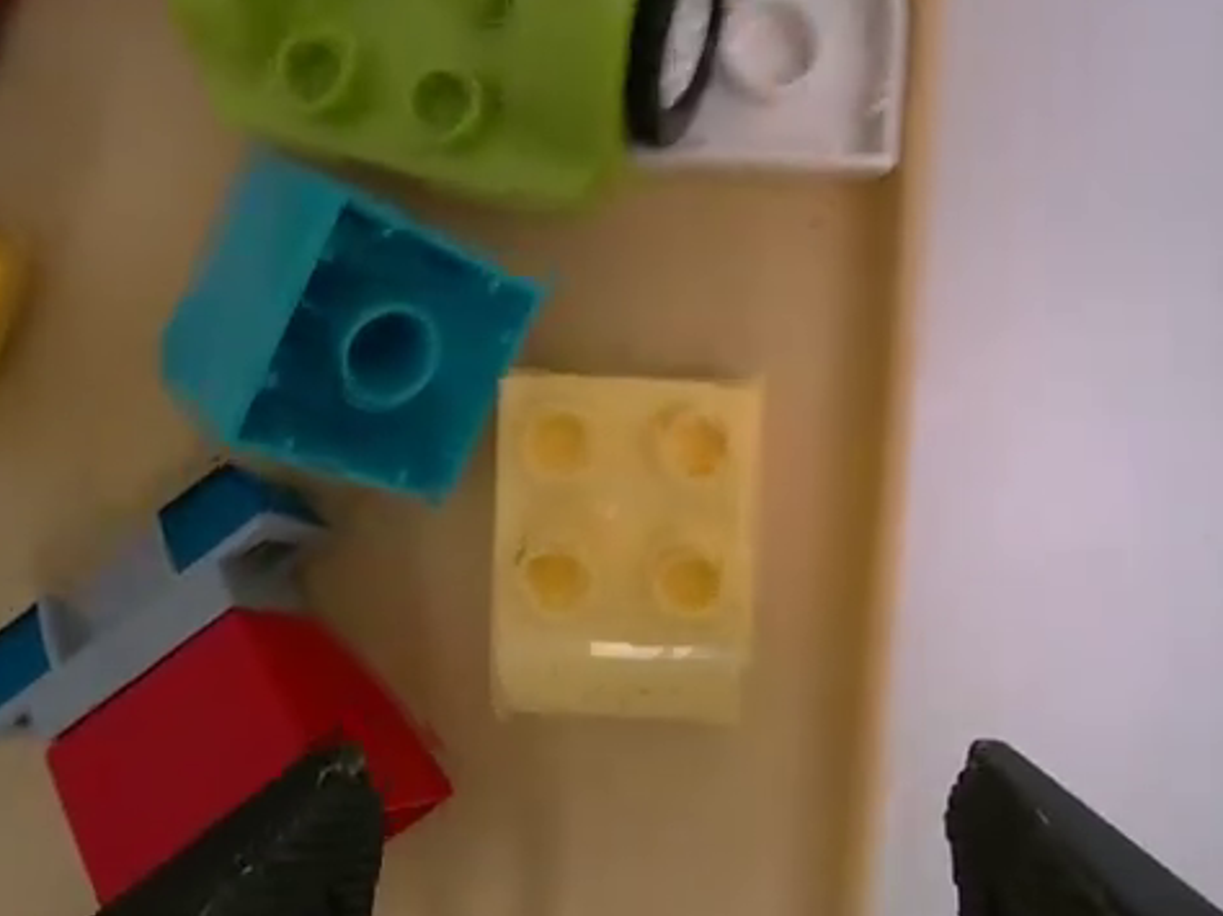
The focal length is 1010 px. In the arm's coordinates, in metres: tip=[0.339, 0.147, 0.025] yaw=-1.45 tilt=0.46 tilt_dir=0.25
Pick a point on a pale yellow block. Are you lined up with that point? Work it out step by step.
Pale yellow block: pixel (623, 473)
Spot straight below the gripper: (676, 696)
Offset right in the picture ≈ -0.006 m
Offset up in the picture ≈ 0.029 m
Picture right, in the arm's axes = (cos(yaw), sin(yaw)) = (cos(-1.45), sin(-1.45)) = (0.121, -0.993)
Picture up, in the arm's axes = (-sin(yaw), cos(yaw)) = (0.993, 0.121)
Move = offset right * picture right + offset up * picture up = -0.006 * (0.121, -0.993) + 0.029 * (0.993, 0.121) = (0.028, 0.009) m
Goal = tip + move = (0.339, 0.147) + (0.028, 0.009) = (0.367, 0.156) m
Distance to move = sqrt(0.028^2 + 0.009^2) = 0.029 m
Lined up (within 0.02 m)? 0.029 >= 0.02, so no
